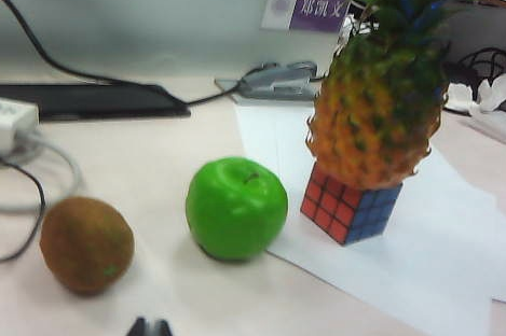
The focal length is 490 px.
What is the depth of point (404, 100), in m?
0.368
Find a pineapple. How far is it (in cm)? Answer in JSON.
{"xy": [373, 124], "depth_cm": 37.6}
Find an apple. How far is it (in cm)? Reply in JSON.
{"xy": [236, 200], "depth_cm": 35.7}
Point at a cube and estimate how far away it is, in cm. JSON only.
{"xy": [352, 215], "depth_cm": 42.3}
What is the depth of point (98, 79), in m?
0.694
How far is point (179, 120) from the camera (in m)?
0.623
